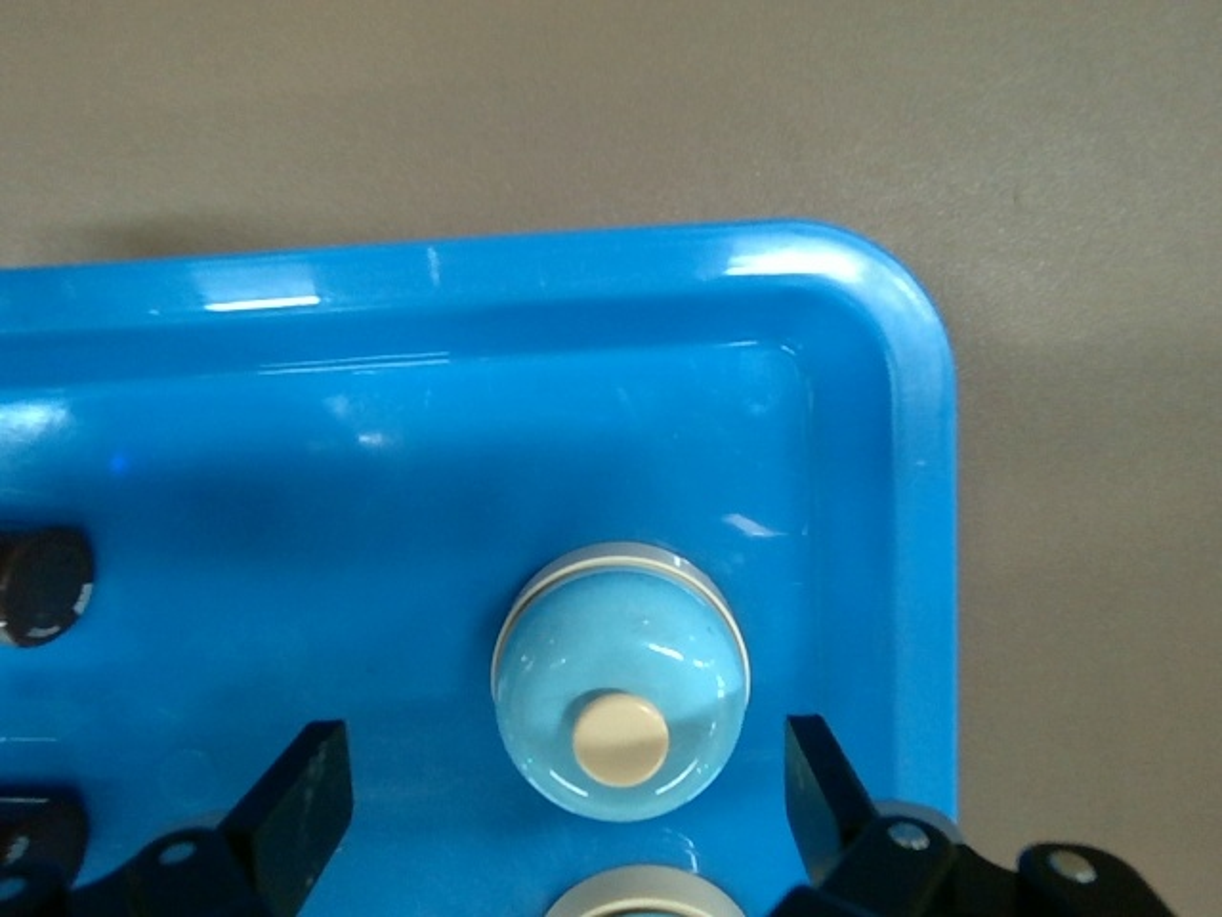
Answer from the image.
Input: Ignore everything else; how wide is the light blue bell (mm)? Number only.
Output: 59
